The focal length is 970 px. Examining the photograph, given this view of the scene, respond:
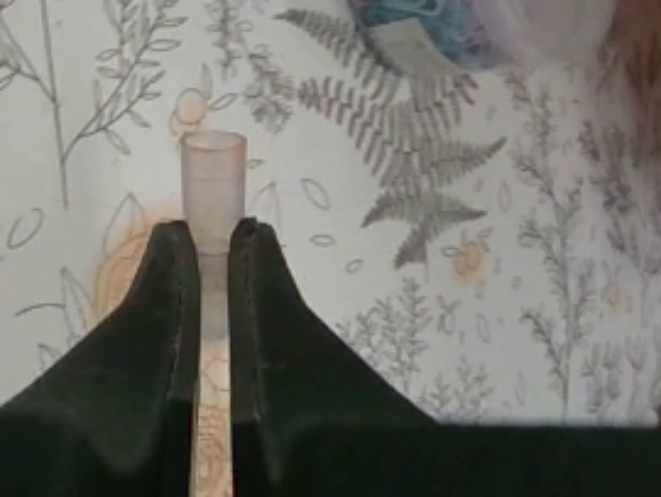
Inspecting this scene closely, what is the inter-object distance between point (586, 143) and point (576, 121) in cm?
1.0

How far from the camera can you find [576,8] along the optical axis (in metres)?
0.27

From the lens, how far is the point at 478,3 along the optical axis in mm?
250

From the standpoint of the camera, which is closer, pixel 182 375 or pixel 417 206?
pixel 182 375

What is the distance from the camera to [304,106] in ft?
0.88

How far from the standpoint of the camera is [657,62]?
1.378 ft

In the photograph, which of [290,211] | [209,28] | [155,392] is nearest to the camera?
[155,392]

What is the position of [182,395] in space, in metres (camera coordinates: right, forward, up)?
(-0.013, 0.085, -0.013)

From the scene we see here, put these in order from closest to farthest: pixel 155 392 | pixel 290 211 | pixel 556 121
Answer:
1. pixel 155 392
2. pixel 290 211
3. pixel 556 121

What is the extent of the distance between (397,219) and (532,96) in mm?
87

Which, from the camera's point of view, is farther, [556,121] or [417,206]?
[556,121]

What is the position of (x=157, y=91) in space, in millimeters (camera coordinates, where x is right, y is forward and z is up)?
(-42, 232, 38)

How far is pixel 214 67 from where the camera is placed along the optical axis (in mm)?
244

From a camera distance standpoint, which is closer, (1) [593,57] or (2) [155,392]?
(2) [155,392]

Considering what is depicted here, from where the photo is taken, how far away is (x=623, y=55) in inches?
15.65

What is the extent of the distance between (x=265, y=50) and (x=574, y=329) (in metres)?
0.18

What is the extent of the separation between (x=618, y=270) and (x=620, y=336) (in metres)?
0.03

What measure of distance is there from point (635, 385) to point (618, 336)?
2.4 centimetres

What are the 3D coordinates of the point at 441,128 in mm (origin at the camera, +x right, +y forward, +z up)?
(36, 313, 39)

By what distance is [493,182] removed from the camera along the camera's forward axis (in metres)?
0.34

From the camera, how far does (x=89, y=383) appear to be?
8.6 cm

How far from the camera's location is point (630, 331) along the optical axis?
405 millimetres
